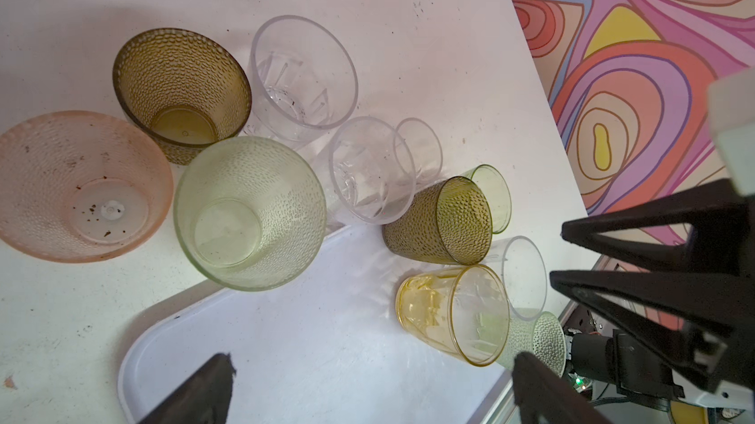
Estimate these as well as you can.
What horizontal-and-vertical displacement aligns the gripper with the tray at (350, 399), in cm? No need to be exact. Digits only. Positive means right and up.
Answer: (-2, -20)
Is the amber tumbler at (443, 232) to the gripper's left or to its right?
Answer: right
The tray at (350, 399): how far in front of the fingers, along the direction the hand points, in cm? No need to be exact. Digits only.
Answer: 12
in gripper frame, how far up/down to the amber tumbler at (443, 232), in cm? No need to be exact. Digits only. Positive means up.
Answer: -5
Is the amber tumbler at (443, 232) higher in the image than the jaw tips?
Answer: yes
